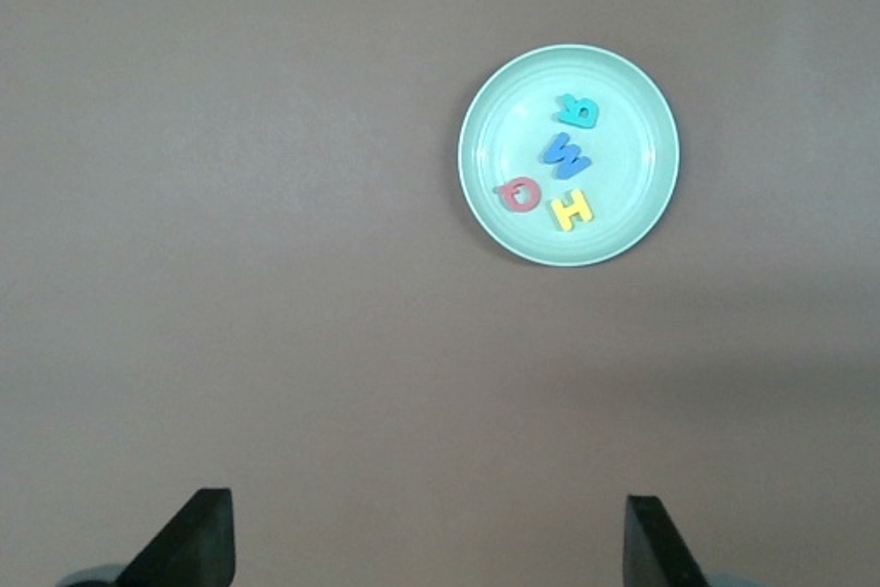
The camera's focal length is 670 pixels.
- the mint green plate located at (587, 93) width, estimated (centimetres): 20
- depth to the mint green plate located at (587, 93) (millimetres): 615
